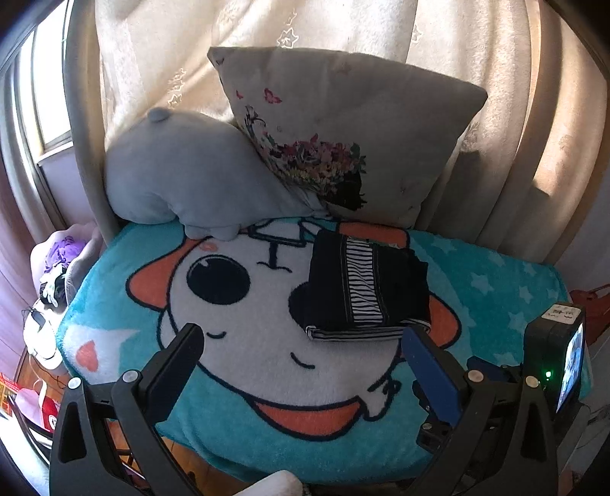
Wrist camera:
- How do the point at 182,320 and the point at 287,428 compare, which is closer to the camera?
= point at 287,428
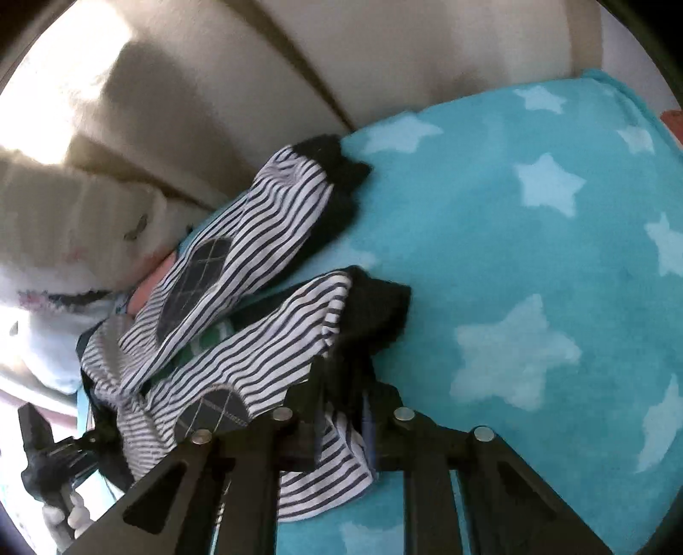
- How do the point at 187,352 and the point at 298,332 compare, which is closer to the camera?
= point at 298,332
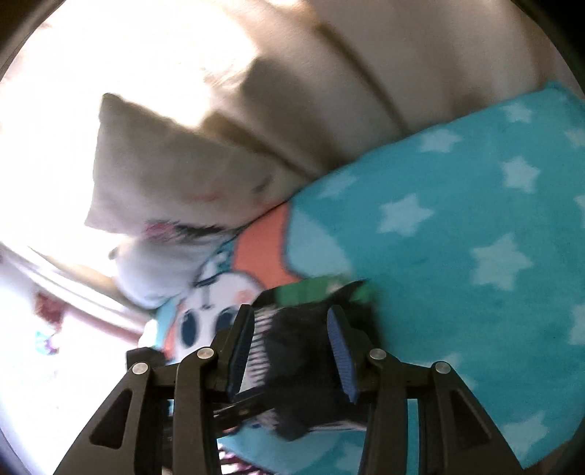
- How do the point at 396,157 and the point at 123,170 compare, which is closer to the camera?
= point at 123,170
